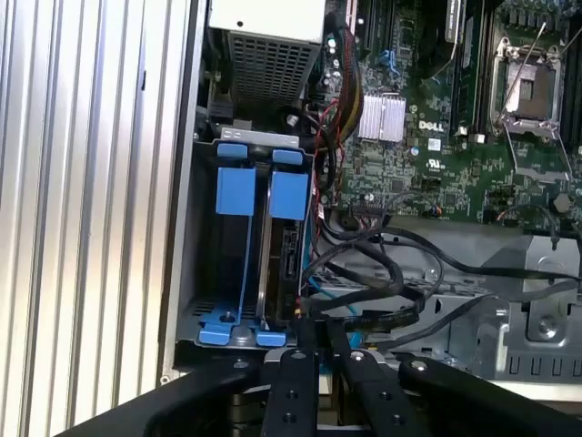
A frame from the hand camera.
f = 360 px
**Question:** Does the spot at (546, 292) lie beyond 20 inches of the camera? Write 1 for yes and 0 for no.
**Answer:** 0

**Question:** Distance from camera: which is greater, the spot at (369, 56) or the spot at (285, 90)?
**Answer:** The spot at (369, 56).

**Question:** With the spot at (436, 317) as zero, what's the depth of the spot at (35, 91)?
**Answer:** 2 inches more distance.

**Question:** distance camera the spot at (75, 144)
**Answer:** I'd say 13 inches.

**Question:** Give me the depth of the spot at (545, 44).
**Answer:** 15 inches from the camera.

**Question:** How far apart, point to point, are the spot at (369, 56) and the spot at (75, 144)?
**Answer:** 11 inches or so.

